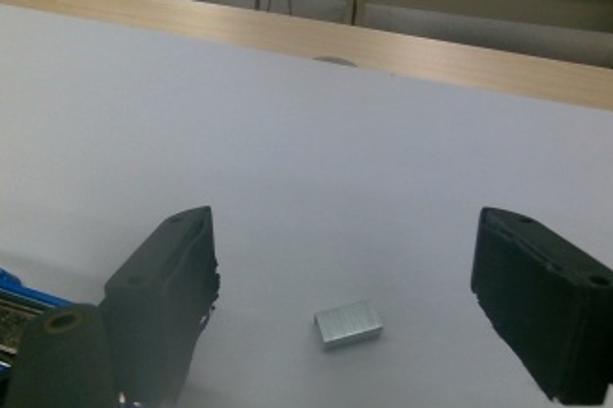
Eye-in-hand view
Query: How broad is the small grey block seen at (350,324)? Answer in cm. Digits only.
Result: 1.4
